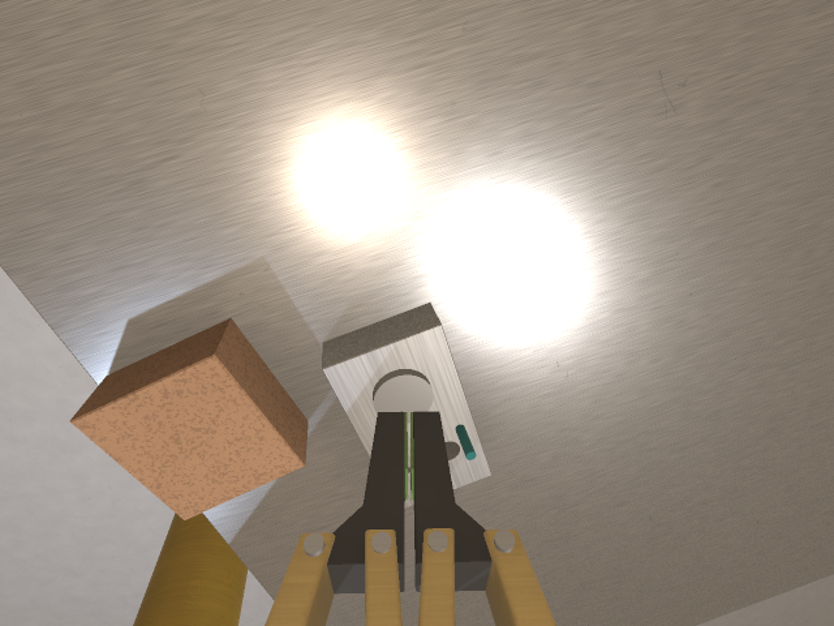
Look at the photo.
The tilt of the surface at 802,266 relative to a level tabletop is 0 degrees.
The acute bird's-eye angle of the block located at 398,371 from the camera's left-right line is 72 degrees.
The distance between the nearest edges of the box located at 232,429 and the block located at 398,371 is 31 mm.
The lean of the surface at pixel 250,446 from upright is 90 degrees.
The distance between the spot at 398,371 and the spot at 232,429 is 91 mm.
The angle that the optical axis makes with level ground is 61 degrees.
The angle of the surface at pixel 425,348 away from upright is 90 degrees.
